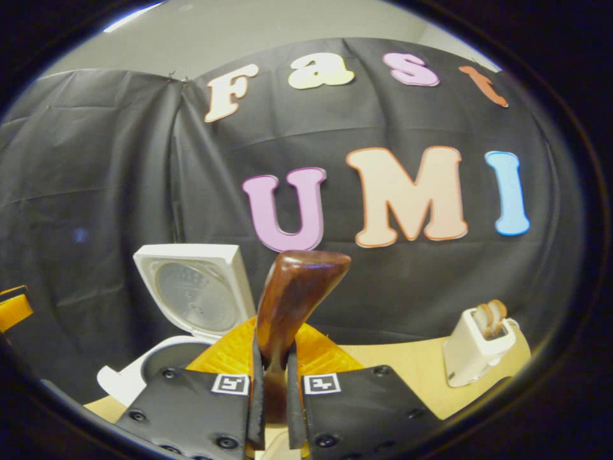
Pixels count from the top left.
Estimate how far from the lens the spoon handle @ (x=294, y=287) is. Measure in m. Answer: 0.076 m or so.
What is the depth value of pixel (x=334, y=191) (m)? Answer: About 0.614 m from the camera.
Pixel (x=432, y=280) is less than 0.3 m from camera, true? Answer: No.
